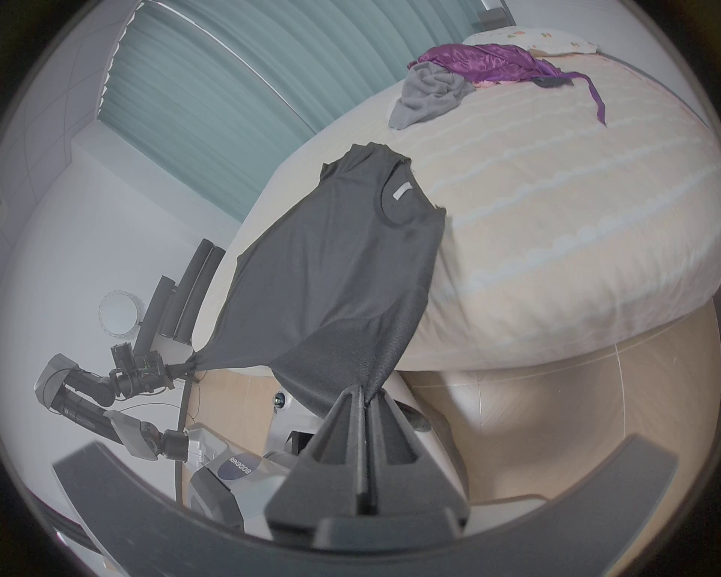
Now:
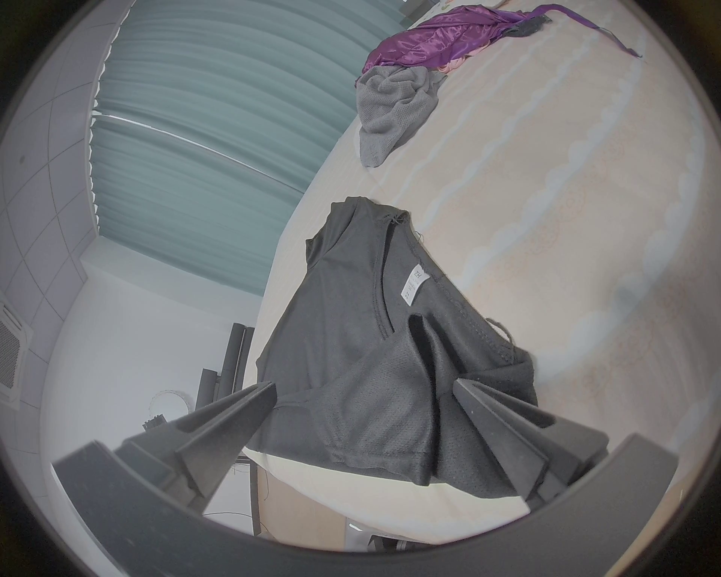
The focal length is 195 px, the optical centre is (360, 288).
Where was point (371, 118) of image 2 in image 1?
[409, 95]
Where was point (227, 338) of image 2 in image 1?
[193, 252]
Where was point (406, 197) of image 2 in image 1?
[412, 152]
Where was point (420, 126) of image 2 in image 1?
[440, 115]
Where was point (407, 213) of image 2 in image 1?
[410, 159]
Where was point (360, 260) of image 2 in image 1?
[370, 179]
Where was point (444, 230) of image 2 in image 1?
[427, 171]
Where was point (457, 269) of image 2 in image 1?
[427, 187]
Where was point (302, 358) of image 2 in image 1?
[301, 238]
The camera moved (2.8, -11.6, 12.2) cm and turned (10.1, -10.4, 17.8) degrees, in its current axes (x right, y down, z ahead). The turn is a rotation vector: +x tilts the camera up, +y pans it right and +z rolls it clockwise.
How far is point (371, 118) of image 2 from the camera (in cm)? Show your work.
Match in image 1: (409, 95)
Lens distortion: too large to triangulate
Depth by eye ≈ 27.4 cm
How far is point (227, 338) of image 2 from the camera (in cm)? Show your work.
Match in image 1: (193, 252)
Lens distortion: too large to triangulate
Depth by eye ≈ 206.0 cm
